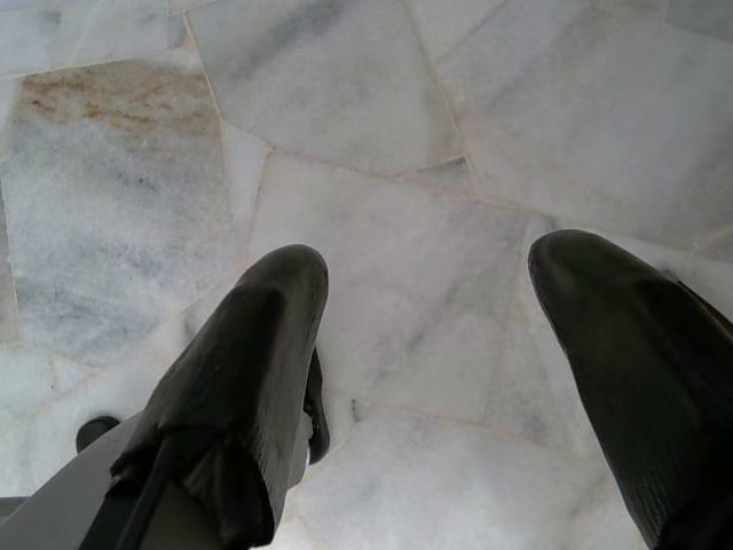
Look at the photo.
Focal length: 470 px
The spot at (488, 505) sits 25.3 inches from the camera.
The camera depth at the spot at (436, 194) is 26.6 inches.
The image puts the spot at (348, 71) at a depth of 27.0 inches.
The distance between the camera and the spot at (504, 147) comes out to 26.8 inches.
